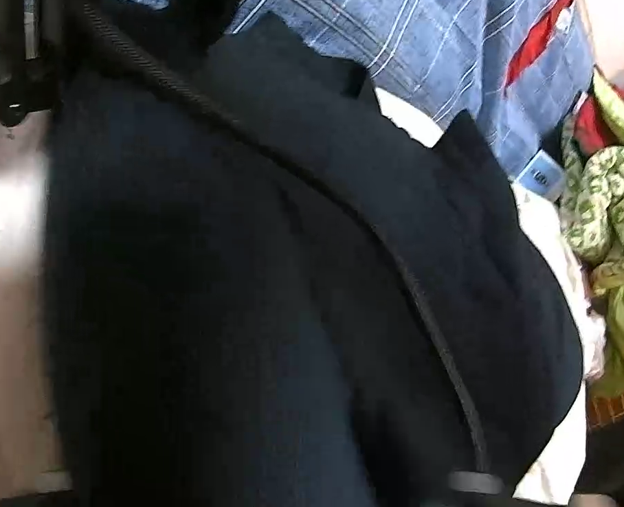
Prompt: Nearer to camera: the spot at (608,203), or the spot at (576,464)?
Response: spot at (576,464)

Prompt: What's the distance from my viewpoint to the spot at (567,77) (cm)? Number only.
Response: 72.5

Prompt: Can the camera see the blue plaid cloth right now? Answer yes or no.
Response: Yes

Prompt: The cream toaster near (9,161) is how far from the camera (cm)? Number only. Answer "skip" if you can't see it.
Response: skip

